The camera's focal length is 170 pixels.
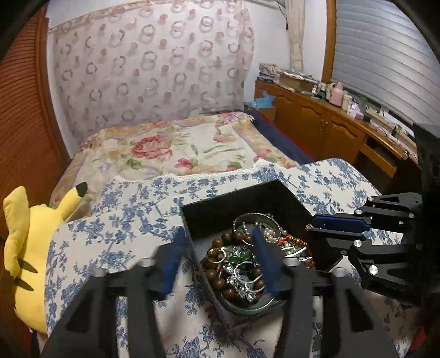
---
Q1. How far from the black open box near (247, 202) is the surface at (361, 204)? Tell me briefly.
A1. 25.6 cm

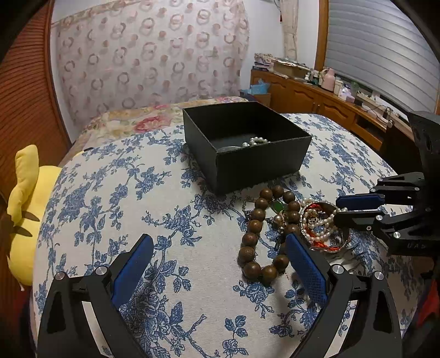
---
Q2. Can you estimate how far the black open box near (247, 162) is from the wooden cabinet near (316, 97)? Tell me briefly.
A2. That's roughly 152.9 cm.

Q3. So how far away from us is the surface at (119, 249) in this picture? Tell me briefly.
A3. The camera is 13.1 cm from the surface at (119, 249).

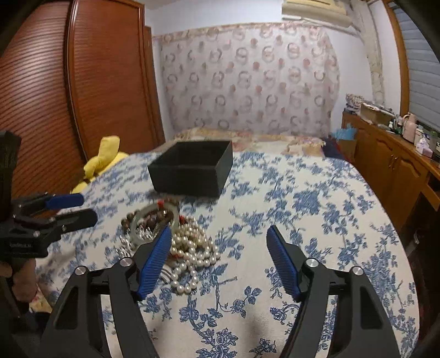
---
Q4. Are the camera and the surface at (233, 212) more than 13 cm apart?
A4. Yes.

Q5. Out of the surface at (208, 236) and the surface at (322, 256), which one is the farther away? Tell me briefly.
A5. The surface at (208, 236), it's more distant.

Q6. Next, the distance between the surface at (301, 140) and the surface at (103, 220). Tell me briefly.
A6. Best guess: 141.3 cm.

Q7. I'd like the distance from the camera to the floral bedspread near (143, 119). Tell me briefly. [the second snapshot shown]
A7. Estimated at 104.6 cm.

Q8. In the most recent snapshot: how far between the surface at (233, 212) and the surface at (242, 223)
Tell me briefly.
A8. Around 2.4 cm.

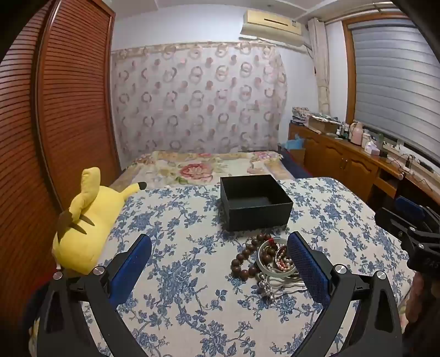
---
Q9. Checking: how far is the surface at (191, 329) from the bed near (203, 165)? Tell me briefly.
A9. approx 124.6 cm

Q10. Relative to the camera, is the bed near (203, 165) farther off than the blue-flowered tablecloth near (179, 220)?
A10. Yes.

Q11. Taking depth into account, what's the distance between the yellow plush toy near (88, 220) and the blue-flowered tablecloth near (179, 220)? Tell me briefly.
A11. Roughly 38.9 cm.

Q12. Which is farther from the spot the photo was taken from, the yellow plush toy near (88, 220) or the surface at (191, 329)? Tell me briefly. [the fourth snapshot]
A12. That would be the yellow plush toy near (88, 220).

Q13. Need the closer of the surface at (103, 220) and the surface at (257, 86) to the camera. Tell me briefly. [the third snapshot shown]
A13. Should be the surface at (103, 220).

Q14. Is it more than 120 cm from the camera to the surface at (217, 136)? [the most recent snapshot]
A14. Yes.

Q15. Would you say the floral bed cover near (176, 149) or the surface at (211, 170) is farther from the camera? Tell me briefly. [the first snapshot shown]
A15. The floral bed cover near (176, 149), by depth.

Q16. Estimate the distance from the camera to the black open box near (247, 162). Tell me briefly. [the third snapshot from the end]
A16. About 16.4 cm from the camera.

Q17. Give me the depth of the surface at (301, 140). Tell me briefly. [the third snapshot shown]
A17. Maybe 125.4 cm.

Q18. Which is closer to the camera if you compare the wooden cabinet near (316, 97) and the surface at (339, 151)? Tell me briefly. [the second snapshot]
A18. Looks like the surface at (339, 151).

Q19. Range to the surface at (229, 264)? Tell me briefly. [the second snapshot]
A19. I'd say 13.0 cm.

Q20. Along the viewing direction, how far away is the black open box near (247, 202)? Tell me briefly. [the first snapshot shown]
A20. The black open box near (247, 202) sits about 20.5 cm away.

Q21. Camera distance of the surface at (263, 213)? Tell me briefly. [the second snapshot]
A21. Depth: 15.4 cm.

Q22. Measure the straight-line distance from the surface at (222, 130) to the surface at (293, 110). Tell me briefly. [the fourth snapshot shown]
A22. Best guess: 109.5 cm.

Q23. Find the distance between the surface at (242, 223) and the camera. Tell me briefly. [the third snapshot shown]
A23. The camera is 22.7 cm from the surface at (242, 223).

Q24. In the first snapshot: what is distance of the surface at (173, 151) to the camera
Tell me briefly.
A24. 88.4 cm.

